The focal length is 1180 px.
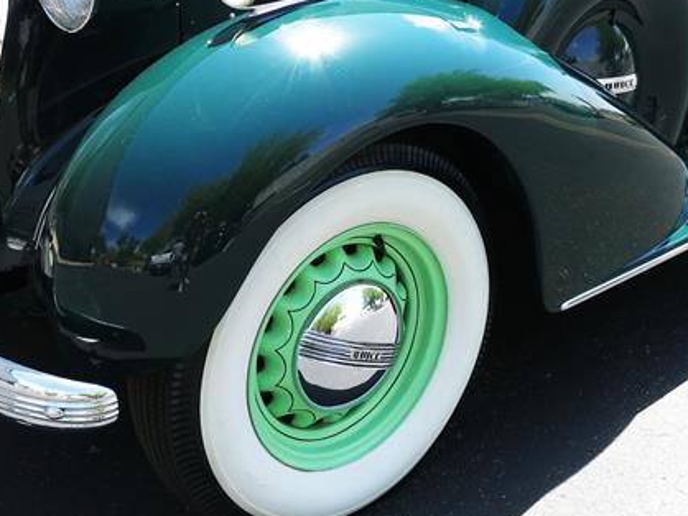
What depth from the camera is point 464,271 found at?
243 cm

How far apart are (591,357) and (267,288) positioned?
1.21 m

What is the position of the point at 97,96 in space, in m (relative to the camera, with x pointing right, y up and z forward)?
(-0.52, 0.34, 2.50)

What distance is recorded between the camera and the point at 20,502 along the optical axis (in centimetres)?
260

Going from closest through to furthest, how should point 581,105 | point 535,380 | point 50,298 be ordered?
point 50,298
point 581,105
point 535,380

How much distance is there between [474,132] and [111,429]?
118cm

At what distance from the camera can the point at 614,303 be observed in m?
3.33

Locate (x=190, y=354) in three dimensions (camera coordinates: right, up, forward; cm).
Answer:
(-26, -16, 204)

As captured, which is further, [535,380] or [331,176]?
[535,380]

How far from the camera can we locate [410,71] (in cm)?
217

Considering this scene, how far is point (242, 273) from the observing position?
204 cm

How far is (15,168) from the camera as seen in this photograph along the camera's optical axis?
2501mm

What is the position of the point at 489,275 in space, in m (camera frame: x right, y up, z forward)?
(0.31, -0.04, 2.55)

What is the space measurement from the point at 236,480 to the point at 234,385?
19 cm

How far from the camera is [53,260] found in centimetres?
207

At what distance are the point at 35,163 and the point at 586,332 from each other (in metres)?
1.52

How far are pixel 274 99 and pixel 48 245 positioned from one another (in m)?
0.46

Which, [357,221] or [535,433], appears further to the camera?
[535,433]

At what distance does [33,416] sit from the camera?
6.39 feet

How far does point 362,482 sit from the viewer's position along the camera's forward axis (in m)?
2.42

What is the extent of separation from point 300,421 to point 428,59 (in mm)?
746

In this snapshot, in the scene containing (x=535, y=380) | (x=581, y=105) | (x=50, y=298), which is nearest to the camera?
(x=50, y=298)

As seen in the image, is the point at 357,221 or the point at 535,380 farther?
the point at 535,380
